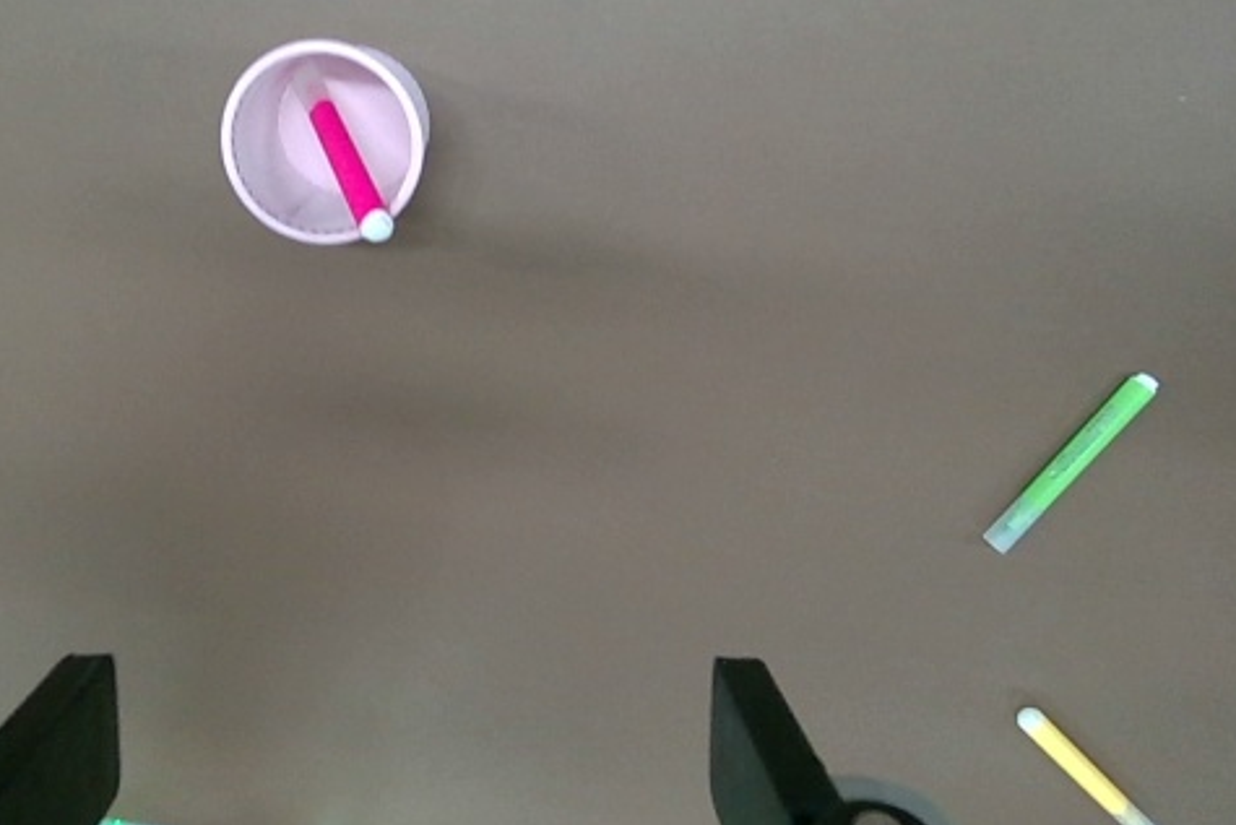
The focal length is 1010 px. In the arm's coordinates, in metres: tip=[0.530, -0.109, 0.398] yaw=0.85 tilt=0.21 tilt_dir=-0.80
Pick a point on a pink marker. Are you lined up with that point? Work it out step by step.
Pink marker: pixel (365, 204)
Spot straight below the gripper: (474, 194)
Offset right in the image ≈ -0.046 m
Offset up in the image ≈ 0.016 m
Image right, in the arm's axes = (cos(yaw), sin(yaw)) = (cos(0.85), sin(0.85)) = (0.660, 0.751)
Image up, in the arm's axes = (-sin(yaw), cos(yaw)) = (-0.751, 0.660)
Move = offset right × image right + offset up × image up = -0.046 × (0.660, 0.751) + 0.016 × (-0.751, 0.660) = (-0.042, -0.024) m
Goal = tip + move = (0.530, -0.109) + (-0.042, -0.024) = (0.488, -0.133) m
Distance to move = √((-0.042)² + (-0.024)²) = 0.048 m
Lined up (within 0.02 m)? 0.048 ≥ 0.02, so no
